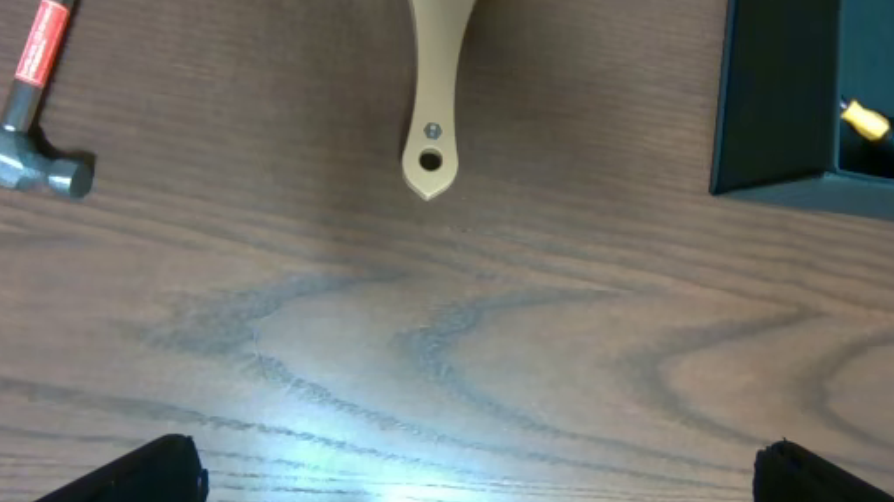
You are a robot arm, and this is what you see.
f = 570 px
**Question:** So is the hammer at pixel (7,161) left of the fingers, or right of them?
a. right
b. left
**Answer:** b

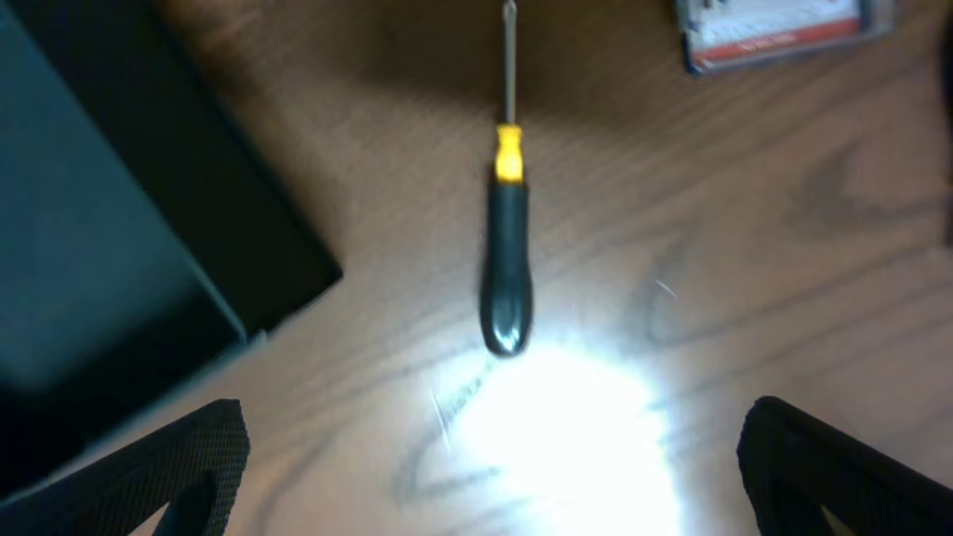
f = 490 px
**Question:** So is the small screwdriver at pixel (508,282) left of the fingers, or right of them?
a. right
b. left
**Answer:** a

